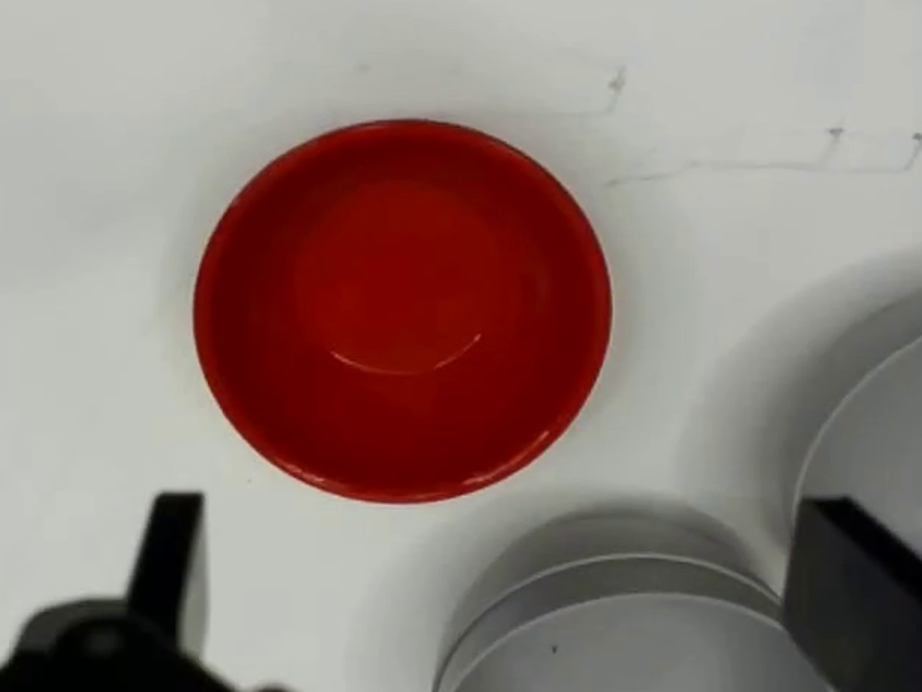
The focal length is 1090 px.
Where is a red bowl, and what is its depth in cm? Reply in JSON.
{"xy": [403, 285], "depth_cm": 47.8}
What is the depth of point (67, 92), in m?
0.46
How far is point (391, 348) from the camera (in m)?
0.49
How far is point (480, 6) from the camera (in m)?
0.43
